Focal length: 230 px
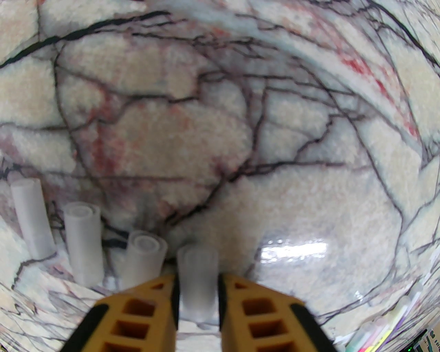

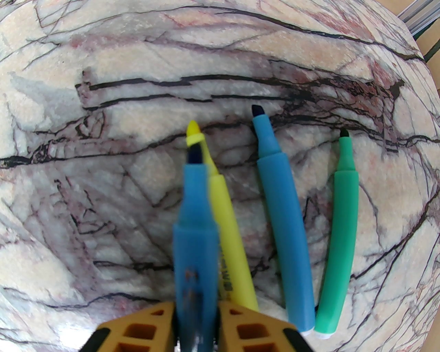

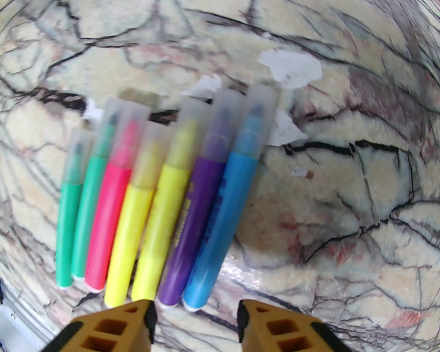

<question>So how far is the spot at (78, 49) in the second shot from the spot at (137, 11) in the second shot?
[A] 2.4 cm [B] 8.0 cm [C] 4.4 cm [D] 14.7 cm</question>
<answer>[C]</answer>
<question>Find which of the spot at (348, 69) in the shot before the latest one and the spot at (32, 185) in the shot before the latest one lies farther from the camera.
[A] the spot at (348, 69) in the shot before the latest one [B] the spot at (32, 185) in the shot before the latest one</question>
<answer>[A]</answer>
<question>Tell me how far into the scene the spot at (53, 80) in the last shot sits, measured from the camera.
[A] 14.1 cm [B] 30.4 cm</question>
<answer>[A]</answer>
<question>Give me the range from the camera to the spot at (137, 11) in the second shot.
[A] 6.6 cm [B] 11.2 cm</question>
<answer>[B]</answer>
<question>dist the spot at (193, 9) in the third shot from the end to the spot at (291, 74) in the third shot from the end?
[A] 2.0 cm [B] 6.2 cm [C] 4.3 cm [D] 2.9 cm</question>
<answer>[C]</answer>
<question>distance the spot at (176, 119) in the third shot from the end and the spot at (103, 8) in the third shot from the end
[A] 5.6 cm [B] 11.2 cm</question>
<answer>[A]</answer>
